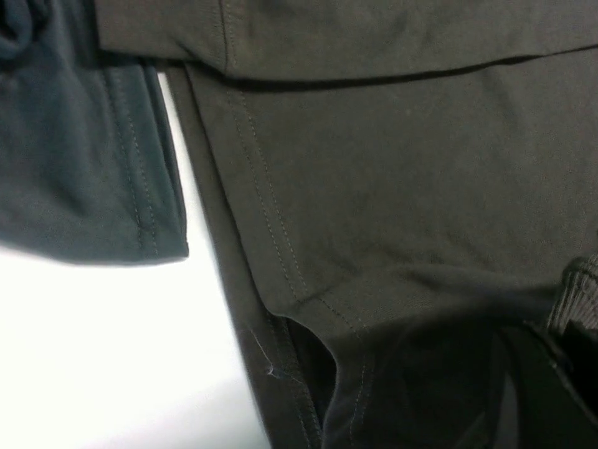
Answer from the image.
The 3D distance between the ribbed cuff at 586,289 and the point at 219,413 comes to 0.17 meters.
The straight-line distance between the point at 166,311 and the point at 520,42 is 0.23 meters.
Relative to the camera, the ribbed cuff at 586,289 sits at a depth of 0.13 meters.
